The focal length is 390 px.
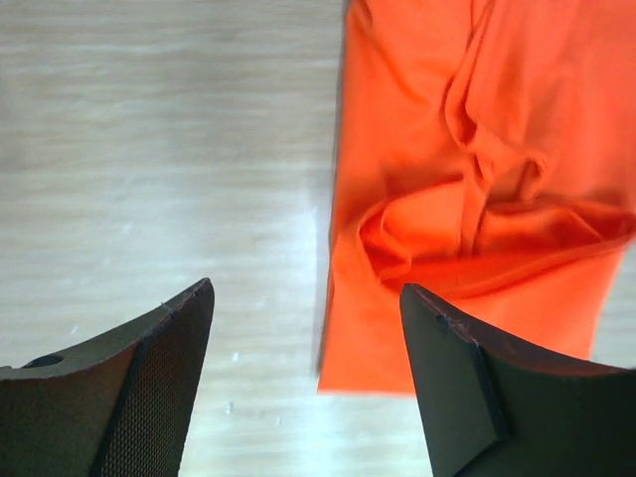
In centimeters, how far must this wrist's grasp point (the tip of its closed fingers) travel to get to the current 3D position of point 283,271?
14.2

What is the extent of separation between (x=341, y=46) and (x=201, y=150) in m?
0.110

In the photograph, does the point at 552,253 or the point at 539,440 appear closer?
the point at 539,440

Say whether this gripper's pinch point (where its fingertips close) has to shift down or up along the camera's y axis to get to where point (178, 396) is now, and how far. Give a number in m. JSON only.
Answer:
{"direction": "down", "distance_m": 0.025}

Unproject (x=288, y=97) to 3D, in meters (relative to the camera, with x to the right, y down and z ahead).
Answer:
(-0.019, -0.090, 0.247)

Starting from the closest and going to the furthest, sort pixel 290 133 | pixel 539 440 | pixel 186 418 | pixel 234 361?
pixel 539 440, pixel 186 418, pixel 290 133, pixel 234 361

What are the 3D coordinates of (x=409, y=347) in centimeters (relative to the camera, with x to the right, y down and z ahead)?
(3.1, 3.7, 13.4)

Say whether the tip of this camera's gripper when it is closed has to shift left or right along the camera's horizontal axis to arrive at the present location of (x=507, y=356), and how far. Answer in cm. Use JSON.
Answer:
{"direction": "right", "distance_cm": 4.0}

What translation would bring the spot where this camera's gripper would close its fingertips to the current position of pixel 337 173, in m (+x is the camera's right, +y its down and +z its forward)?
(0.016, -0.063, 0.113)

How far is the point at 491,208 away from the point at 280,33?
17.7 cm

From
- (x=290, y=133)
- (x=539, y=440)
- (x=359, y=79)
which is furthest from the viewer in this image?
(x=290, y=133)

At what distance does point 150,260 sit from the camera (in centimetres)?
28.0

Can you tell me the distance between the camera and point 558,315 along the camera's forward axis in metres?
0.295

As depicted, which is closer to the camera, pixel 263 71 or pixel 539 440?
pixel 539 440

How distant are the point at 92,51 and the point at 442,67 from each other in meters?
0.208

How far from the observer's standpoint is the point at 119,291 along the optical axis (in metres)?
0.287

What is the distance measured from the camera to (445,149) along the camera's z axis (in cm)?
25.0

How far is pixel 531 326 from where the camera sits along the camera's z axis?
0.962 feet

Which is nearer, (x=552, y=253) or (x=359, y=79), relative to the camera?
(x=359, y=79)

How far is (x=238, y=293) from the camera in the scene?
0.294m

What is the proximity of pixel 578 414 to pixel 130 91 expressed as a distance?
26.7 centimetres

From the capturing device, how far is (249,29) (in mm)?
232

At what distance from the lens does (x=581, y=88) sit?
0.825 ft

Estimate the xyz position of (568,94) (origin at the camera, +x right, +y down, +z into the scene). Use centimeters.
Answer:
(15.7, -9.2, 24.2)

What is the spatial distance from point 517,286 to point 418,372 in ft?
0.555

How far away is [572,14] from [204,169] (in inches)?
9.58

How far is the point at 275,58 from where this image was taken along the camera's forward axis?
23.8 cm
